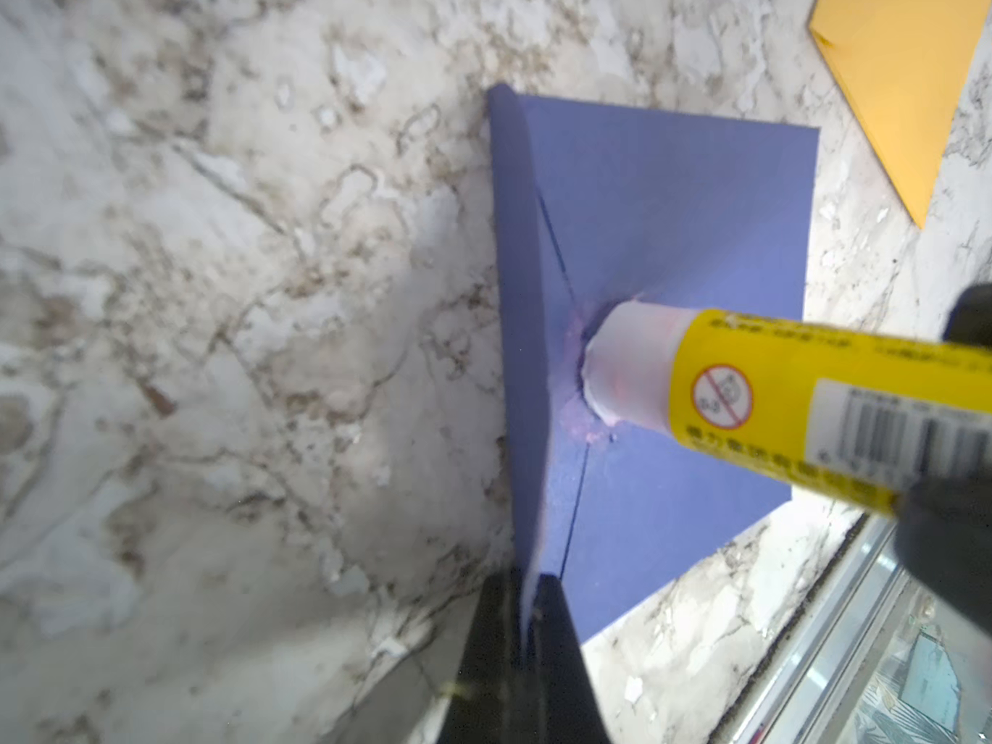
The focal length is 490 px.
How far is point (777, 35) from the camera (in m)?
0.124
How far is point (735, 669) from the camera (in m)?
0.153
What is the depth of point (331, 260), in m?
0.070
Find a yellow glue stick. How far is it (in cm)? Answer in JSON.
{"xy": [922, 411], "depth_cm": 5.5}
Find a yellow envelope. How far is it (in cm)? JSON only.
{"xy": [903, 6], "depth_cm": 15.9}
